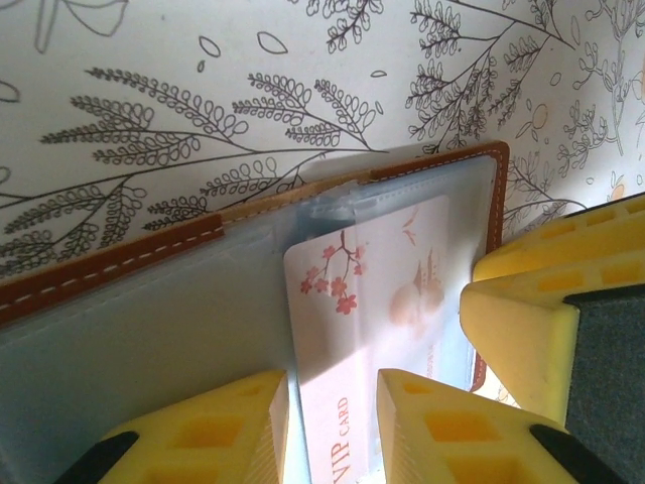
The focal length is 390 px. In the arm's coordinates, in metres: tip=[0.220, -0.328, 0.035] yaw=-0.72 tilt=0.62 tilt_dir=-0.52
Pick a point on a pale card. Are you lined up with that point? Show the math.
Pale card: at (373, 292)
Where the gripper would land if lowered straight down: (317, 371)
Gap right in the image ~ 0.019 m
Gap up in the image ~ 0.016 m
Image right, in the arm's axes = (cos(yaw), sin(yaw)) = (cos(-0.72), sin(-0.72)) = (0.752, -0.659)
Image up, in the arm's axes = (-sin(yaw), cos(yaw)) = (0.659, 0.752)
Move = gap right * image right + gap up * image up = 0.019 * (0.752, -0.659) + 0.016 * (0.659, 0.752) = (0.025, 0.000) m
Target = tip + move = (0.220, -0.328) + (0.025, 0.000) = (0.245, -0.328) m
Distance to move = sqrt(0.025**2 + 0.000**2) = 0.025 m
Lined up (within 0.02 m)? 0.025 >= 0.02, so no
